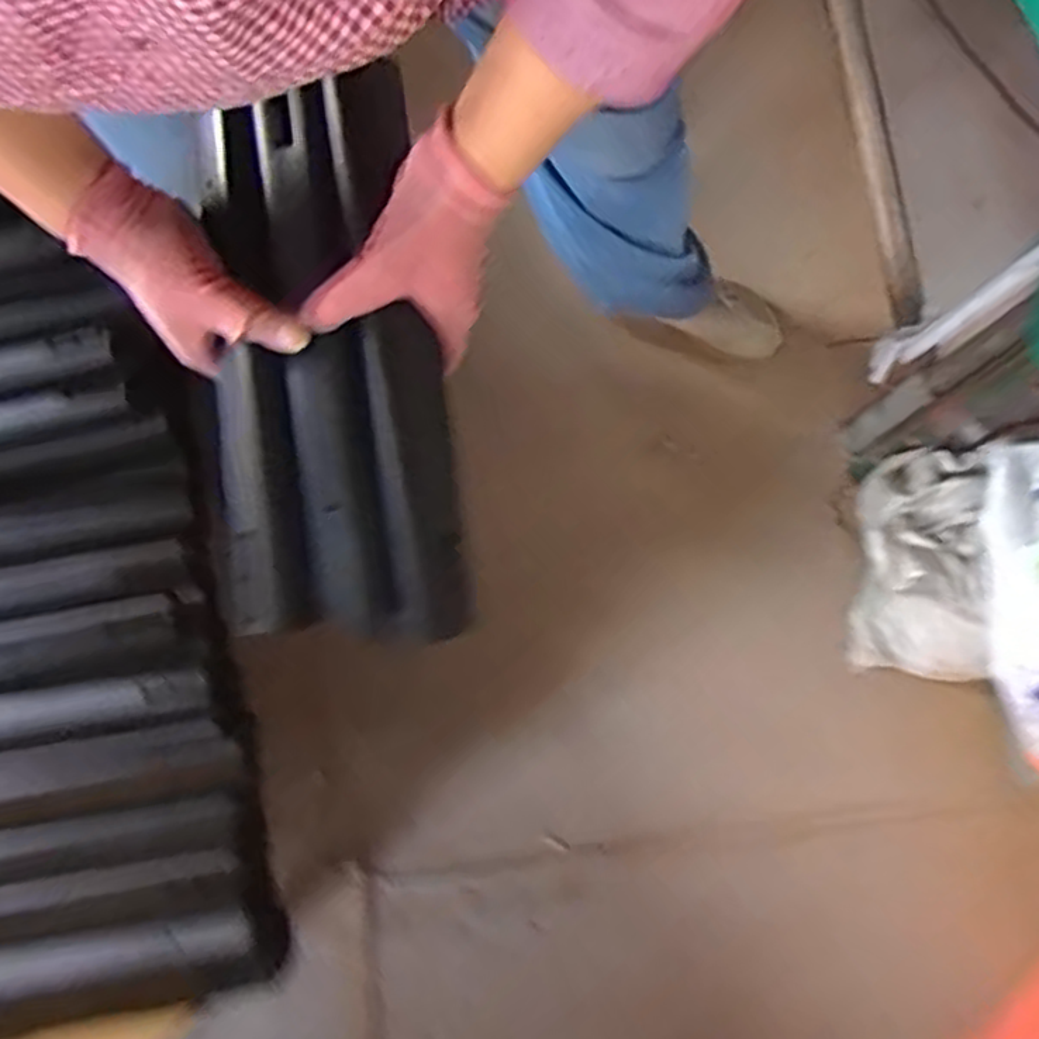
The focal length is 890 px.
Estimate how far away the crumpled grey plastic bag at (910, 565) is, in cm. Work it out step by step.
Edges: (919, 448), (919, 678)
Real size ≈ 26.3 cm
Size in the image = 678 − 448 = 230 px
Distance from the camera = focal length × real size ÷ size in the image = 890 × 26.3 ÷ 230 = 101.8 cm
